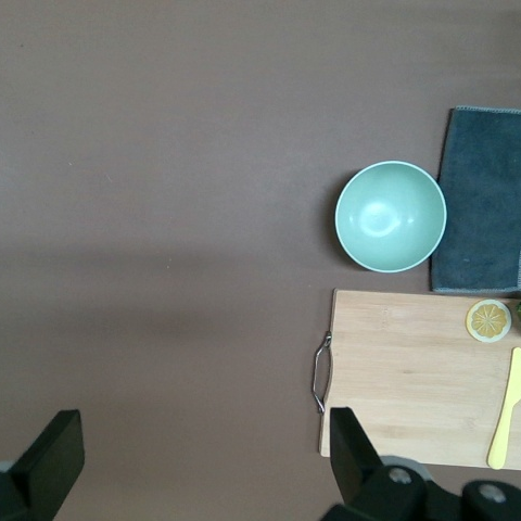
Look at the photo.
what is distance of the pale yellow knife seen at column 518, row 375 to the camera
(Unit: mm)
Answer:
Estimated at 561 millimeters.
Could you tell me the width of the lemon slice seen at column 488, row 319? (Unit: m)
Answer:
Approximately 0.06 meters.
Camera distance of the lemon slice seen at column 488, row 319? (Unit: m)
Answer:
0.55 meters, roughly.
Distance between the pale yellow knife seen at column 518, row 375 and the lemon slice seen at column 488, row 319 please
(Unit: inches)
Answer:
approx 4 inches
